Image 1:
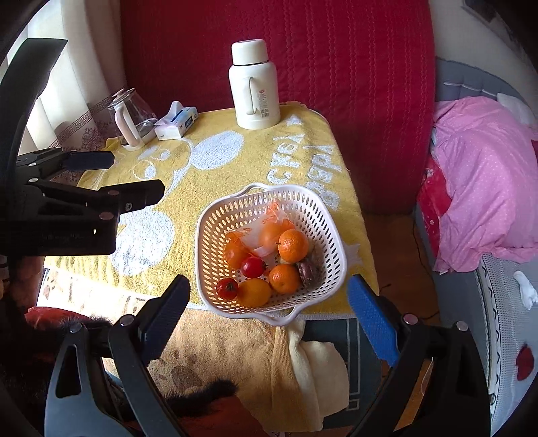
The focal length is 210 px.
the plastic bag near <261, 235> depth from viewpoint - 10.9 inches
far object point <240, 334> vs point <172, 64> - point <172, 64>
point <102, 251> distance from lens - 3.0 inches
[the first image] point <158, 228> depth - 13.9 inches
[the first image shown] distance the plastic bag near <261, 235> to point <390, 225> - 44.7 inches
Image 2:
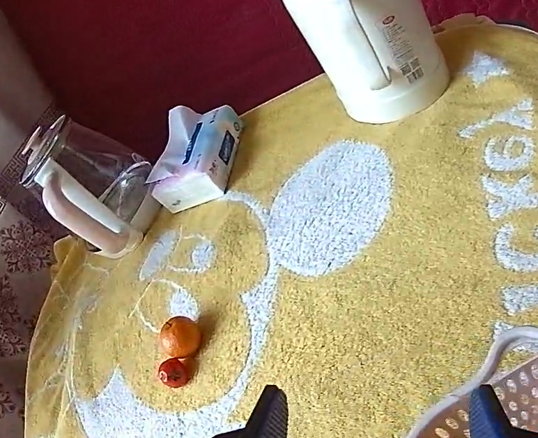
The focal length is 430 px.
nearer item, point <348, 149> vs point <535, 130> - point <535, 130>
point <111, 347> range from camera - 18.9 inches
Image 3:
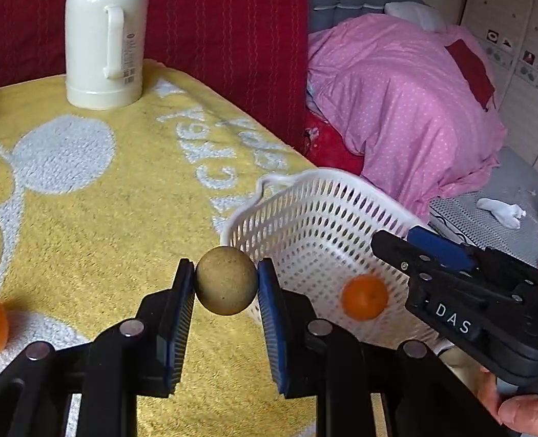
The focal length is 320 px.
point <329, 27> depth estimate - 55.2 inches
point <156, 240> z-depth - 10.4 inches
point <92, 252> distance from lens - 9.2 inches
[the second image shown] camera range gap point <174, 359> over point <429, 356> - 4.8 inches
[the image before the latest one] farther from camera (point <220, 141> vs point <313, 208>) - point <220, 141>
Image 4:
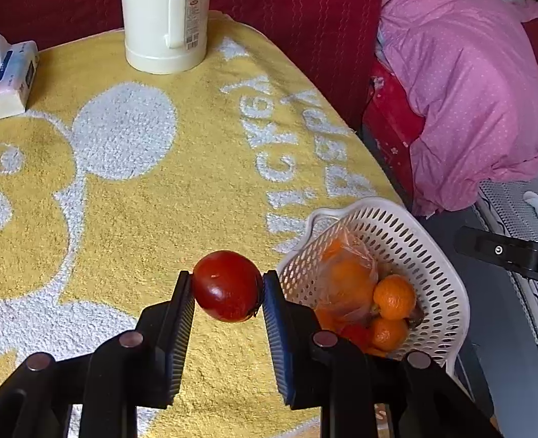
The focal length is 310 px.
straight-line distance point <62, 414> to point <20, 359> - 9.1 inches
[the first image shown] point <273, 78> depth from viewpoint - 16.9 inches
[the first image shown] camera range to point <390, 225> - 43.7 inches
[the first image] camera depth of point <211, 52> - 29.4 inches
